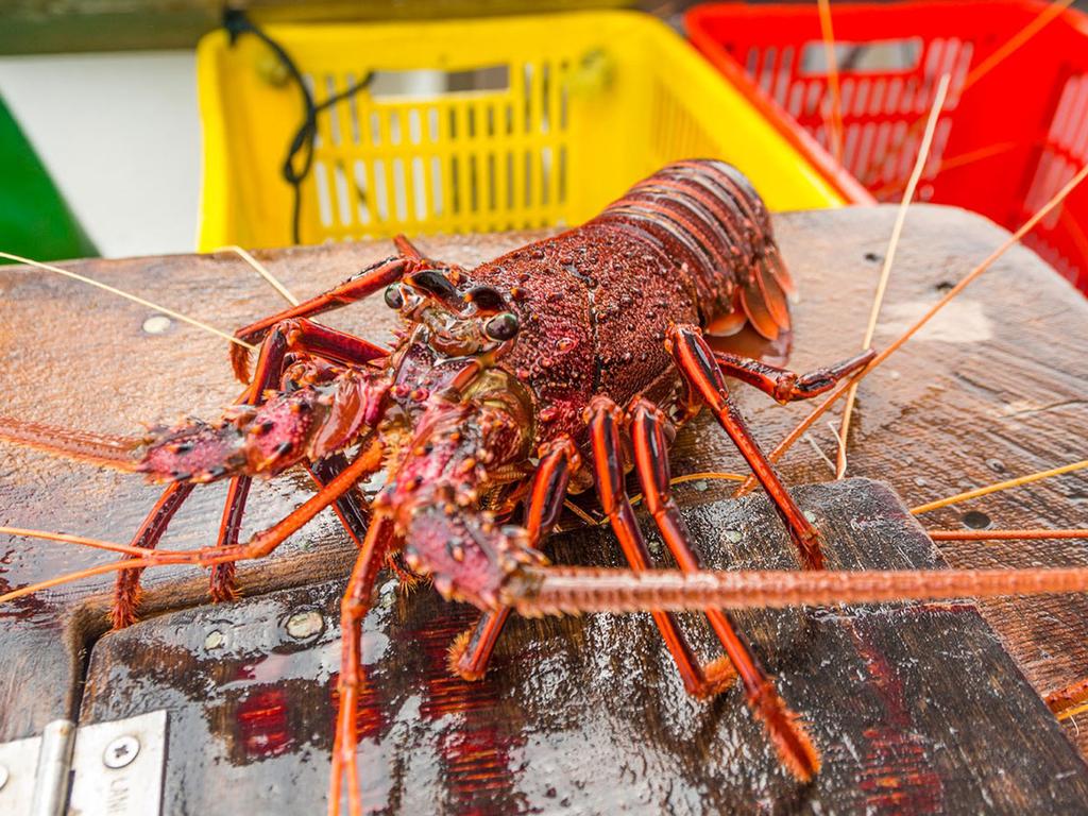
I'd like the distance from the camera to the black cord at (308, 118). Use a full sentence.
The scene depth at the black cord at (308, 118) is 80.4 cm.
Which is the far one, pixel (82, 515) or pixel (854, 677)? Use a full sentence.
Of the pair pixel (82, 515) and pixel (854, 677), the one farther out is pixel (82, 515).
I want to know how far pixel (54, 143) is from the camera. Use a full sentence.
The depth of pixel (54, 143) is 96.0 cm.
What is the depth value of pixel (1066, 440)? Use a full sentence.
Looking through the camera, pixel (1066, 440) is about 57.2 cm away.
